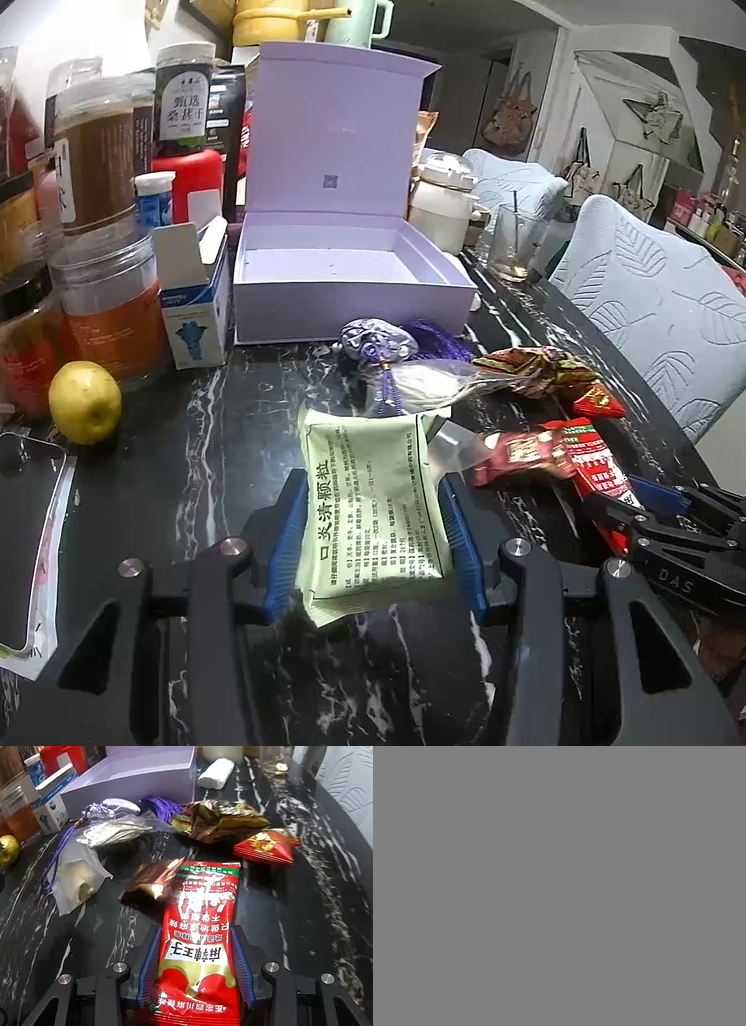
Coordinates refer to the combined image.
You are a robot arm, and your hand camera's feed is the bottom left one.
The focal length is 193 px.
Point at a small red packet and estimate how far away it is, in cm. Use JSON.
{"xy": [266, 847], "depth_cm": 15.0}
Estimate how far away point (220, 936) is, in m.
0.107
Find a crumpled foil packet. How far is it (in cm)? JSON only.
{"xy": [222, 819], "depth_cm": 16.7}
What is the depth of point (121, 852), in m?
0.209
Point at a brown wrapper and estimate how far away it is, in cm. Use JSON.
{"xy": [153, 881], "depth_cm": 13.8}
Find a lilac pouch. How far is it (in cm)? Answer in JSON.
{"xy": [116, 809], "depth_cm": 21.6}
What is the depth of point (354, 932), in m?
0.125
